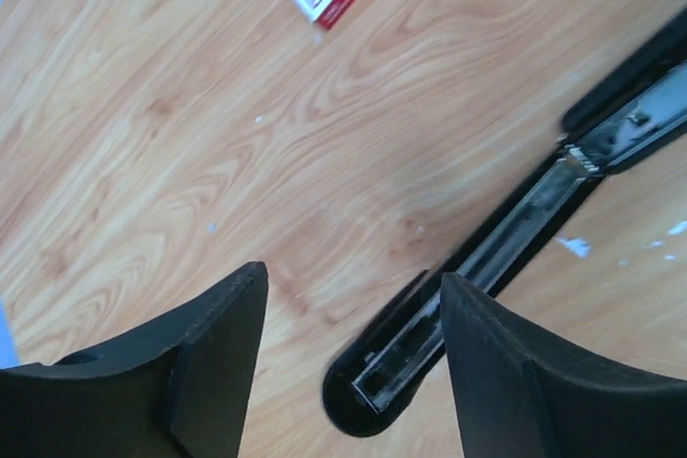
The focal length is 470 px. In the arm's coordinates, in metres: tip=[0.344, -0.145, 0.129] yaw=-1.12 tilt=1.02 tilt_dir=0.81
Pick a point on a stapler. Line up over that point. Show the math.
Stapler: pixel (667, 89)
Going straight down, the gripper lands at: (457, 268)
Error right in the image ≈ 0.093 m
Error up in the image ≈ 0.077 m
Image right, in the arm's axes = (cos(yaw), sin(yaw)) = (cos(-1.12), sin(-1.12)) = (0.436, -0.900)
Image up, in the arm's axes = (-sin(yaw), cos(yaw)) = (0.900, 0.436)
Move = error right × image right + error up × image up = 0.093 × (0.436, -0.900) + 0.077 × (0.900, 0.436) = (0.110, -0.050) m
New position = tip + move = (0.344, -0.145) + (0.110, -0.050) = (0.454, -0.195) m
Length of the move = √(0.110² + (-0.050)²) = 0.121 m
Lined up before moving (within 0.02 m)? 0.121 ≥ 0.02, so no
